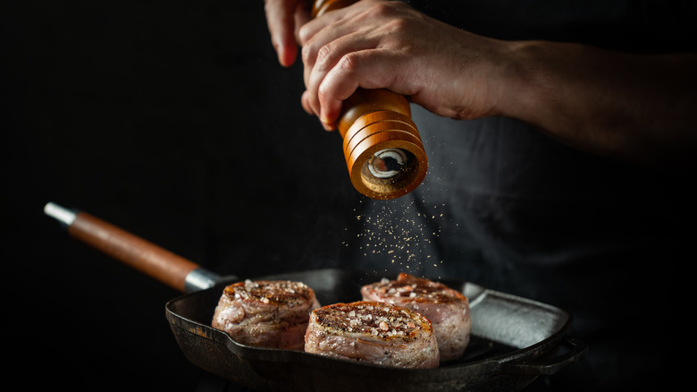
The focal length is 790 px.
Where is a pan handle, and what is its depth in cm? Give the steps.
Position in the image: (133, 250)
Edge pixels: (44, 208), (212, 285)
Size in pixels = sqrt((212 - 44)**2 + (285 - 208)**2) = 185 px
Physical size ~ 13.6 cm
Depth = focal length * physical size / size in pixels = 790 * 13.6 / 185 = 58.1 cm
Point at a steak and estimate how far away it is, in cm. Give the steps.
Position in the image: (373, 335)
Edge pixels: (308, 326), (437, 344)
Size in pixels = sqrt((437 - 308)**2 + (344 - 326)**2) = 130 px
Physical size ~ 6.9 cm
Depth = focal length * physical size / size in pixels = 790 * 6.9 / 130 = 41.9 cm
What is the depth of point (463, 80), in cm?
48.1
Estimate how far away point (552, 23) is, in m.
0.59
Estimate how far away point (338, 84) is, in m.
0.42
